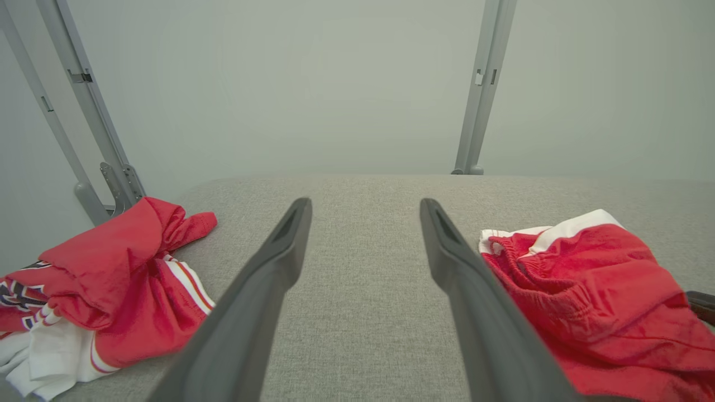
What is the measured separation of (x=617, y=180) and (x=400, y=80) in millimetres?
472

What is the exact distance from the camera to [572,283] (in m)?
0.182

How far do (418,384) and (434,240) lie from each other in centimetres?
15.5

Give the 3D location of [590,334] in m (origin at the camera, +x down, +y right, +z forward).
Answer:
(0.089, 0.146, 0.165)

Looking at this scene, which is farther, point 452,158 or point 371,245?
point 452,158

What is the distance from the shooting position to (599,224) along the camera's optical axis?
0.246 meters

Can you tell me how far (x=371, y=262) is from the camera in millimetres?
281

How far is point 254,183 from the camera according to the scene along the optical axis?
44.3 centimetres

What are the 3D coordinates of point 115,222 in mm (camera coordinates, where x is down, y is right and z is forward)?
(30, -248, 274)

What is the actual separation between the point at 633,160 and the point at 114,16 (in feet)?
4.529

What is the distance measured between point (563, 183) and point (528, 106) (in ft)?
1.097

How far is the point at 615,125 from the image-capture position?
2.288 feet

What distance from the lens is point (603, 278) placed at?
0.673ft

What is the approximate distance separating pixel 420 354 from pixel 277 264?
0.590 ft

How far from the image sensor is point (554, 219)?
34.2cm

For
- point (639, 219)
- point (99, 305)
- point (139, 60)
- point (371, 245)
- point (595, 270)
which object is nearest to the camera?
point (99, 305)

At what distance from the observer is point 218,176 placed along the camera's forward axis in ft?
2.634

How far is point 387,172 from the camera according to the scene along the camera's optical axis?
0.782 meters

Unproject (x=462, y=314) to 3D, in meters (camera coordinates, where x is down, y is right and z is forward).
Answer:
(0.032, 0.028, 0.072)

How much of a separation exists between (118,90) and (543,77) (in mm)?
1065

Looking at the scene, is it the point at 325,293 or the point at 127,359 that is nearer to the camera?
the point at 127,359

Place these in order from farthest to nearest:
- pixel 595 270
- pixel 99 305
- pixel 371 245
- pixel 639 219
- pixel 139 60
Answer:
pixel 139 60 → pixel 639 219 → pixel 371 245 → pixel 595 270 → pixel 99 305

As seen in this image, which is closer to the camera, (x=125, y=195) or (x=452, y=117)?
(x=452, y=117)
